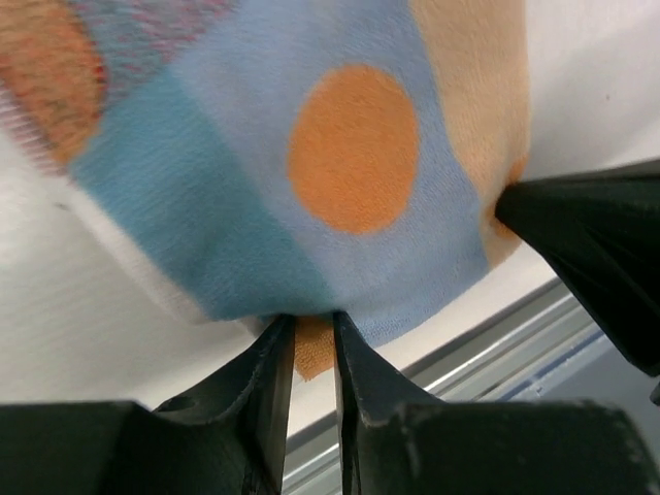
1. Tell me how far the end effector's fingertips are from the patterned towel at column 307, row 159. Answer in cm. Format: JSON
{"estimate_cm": 6.1}
